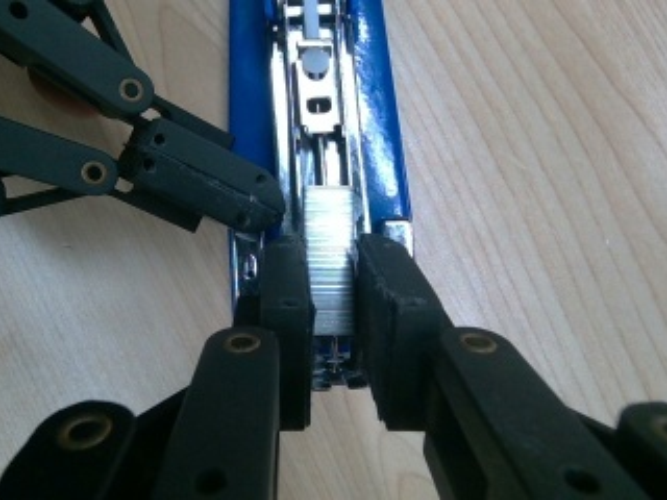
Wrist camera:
Input: How far does the spot at x=474, y=178 lie from the point of view of this shot?
Output: Roughly 156 millimeters from the viewpoint.
Input: I'd like the distance from the camera to the spot at x=34, y=471.
Output: Somewhere near 48 millimeters.
Input: Tell me: the spot at x=626, y=140 or the spot at x=51, y=169, which is nearer the camera?
Output: The spot at x=51, y=169, by the look of it.
Input: Is the spot at x=653, y=334 less than 200 millimeters out from the lens? Yes or no?
Output: yes
Input: Kindly provide the distance between the spot at x=34, y=471 and the spot at x=474, y=178.
Output: Best guess: 143 millimeters.
Input: Which has the lower depth value, the spot at x=217, y=136 or the spot at x=424, y=69?
Output: The spot at x=217, y=136 is in front.
